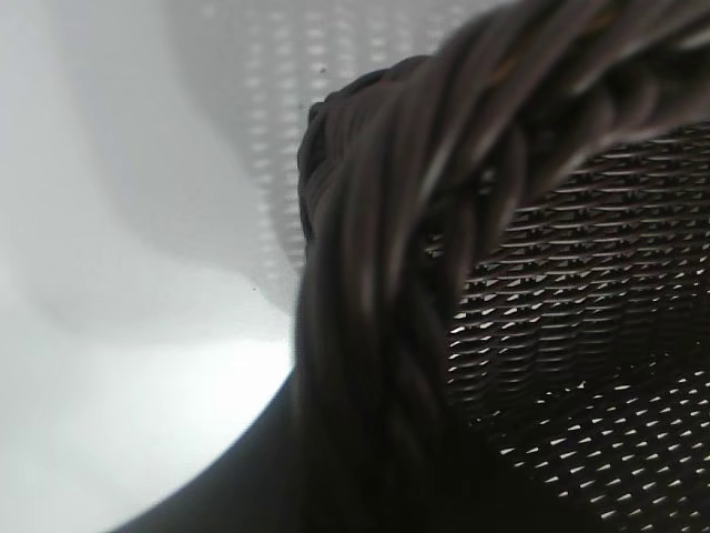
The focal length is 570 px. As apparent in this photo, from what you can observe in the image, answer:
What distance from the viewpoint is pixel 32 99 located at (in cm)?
16.6

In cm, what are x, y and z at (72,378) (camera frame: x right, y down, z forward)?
(-10.6, 4.6, 21.1)

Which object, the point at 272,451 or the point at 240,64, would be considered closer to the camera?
the point at 272,451

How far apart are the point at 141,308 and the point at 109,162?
0.05m

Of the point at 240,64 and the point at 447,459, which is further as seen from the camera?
the point at 240,64

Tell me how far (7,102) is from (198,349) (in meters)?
0.10

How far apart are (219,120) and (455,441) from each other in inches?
5.29

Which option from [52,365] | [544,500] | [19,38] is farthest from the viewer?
[52,365]

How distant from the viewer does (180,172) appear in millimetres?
186

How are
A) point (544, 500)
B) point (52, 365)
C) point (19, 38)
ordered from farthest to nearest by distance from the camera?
point (52, 365)
point (19, 38)
point (544, 500)

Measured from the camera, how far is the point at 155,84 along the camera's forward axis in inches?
6.83

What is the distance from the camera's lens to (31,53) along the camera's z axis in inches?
6.35

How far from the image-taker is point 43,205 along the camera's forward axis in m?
0.18

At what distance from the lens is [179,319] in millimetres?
211

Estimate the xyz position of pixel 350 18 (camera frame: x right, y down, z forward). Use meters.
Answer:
(-0.004, -0.073, 0.180)

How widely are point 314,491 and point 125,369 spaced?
169 millimetres

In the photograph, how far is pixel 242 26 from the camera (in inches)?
6.80

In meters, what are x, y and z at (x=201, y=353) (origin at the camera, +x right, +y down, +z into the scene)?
(-0.062, 0.039, 0.221)

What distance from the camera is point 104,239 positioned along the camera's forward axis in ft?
0.62

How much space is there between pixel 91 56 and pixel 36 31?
0.01 m

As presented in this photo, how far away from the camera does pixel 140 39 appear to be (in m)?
0.17
